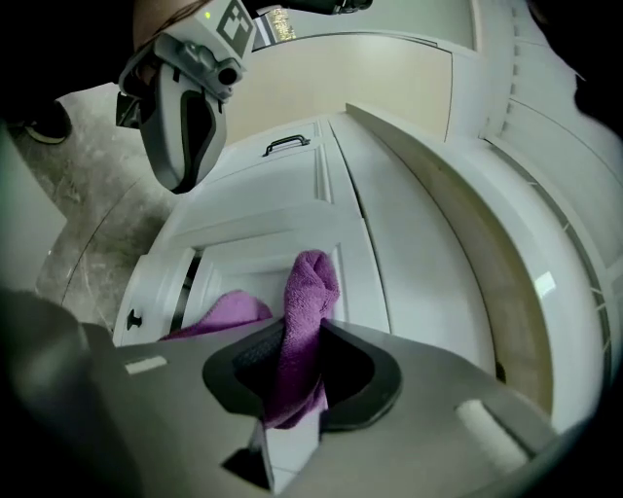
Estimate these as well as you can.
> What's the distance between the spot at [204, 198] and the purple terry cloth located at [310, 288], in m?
about 0.354 metres
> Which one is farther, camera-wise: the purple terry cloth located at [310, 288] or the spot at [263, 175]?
the spot at [263, 175]
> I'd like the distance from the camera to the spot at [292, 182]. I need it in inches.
about 9.2 inches
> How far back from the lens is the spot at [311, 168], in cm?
about 24.7 centimetres
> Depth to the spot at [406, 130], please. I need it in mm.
about 174 millimetres
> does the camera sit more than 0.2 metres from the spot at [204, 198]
yes
